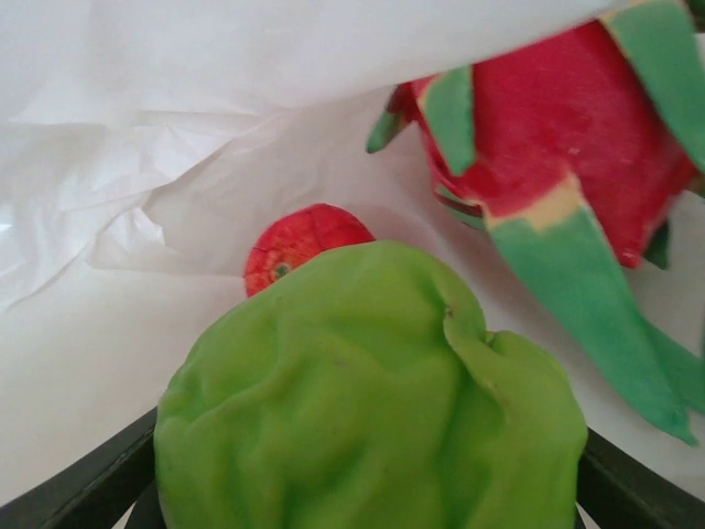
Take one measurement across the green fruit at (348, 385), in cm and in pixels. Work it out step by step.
Actual span ≈ 7.4 cm
Edges: (169, 385), (570, 385)
Span in pixels = 570 - 169 = 401 px
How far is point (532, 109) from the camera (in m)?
0.124
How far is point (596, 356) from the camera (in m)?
0.139
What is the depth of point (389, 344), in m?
0.076
